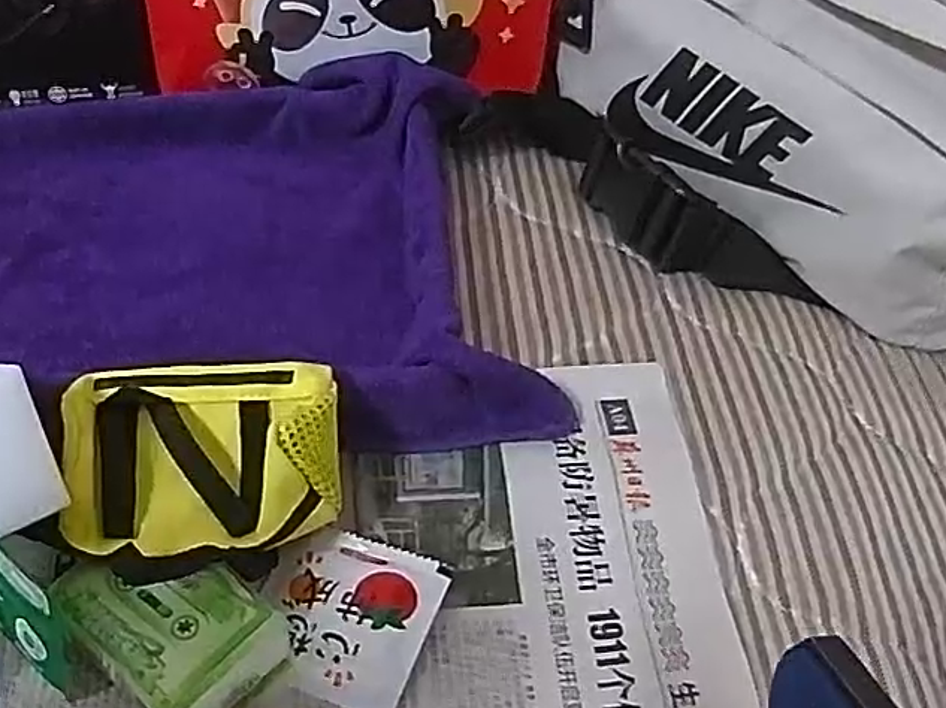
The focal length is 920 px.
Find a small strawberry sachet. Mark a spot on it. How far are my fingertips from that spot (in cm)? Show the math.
Where the fingertips would meet: at (388, 627), depth ~ 12.9 cm
Small strawberry sachet: at (363, 623), depth ~ 31.5 cm
Forward = object depth - fingertip depth = 31.5 - 12.9 = 18.6 cm
Right of the fingertips ~ -0.7 cm
Down from the fingertips ~ 5.1 cm
Total distance = sqrt(forward**2 + right**2 + down**2) = sqrt(18.6**2 + (-0.7)**2 + 5.1**2) = 19.3 cm
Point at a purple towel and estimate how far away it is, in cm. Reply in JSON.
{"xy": [139, 241], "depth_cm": 45.8}
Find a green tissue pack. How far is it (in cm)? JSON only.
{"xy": [177, 638], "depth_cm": 28.8}
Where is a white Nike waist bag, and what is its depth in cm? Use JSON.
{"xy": [886, 106], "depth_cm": 34.9}
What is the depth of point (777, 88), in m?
0.386
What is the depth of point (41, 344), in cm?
41.1
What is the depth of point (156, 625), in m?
0.292
